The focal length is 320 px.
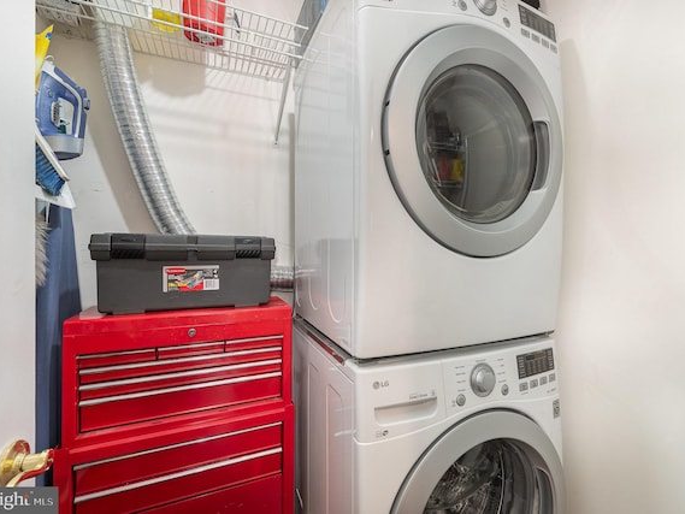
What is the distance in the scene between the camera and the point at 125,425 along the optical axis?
0.82 meters

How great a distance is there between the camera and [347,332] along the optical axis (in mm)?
754

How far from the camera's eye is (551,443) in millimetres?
851

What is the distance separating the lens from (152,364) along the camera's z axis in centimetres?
84

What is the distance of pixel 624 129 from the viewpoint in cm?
90

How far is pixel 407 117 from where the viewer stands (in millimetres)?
686

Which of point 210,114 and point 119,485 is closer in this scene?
point 119,485

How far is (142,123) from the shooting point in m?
1.11

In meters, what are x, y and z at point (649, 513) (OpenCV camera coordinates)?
(0.85, 0.71, 0.84)

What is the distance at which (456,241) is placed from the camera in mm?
743

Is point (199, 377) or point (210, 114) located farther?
point (210, 114)

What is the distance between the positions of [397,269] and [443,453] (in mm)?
430

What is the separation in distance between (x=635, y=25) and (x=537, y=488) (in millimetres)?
1343

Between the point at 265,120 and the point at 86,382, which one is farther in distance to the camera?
the point at 265,120

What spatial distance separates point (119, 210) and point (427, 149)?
1120mm

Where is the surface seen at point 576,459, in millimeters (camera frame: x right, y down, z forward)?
(779, 672, 1026)

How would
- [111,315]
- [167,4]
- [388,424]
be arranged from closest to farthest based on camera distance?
[388,424] < [111,315] < [167,4]

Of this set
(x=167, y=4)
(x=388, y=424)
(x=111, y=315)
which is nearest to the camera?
(x=388, y=424)

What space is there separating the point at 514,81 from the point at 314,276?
0.80 m

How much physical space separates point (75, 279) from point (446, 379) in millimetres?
1170

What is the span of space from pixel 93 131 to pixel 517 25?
1.41 metres

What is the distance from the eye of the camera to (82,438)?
778 millimetres

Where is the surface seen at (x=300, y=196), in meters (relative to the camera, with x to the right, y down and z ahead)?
(-0.15, -0.22, 1.20)
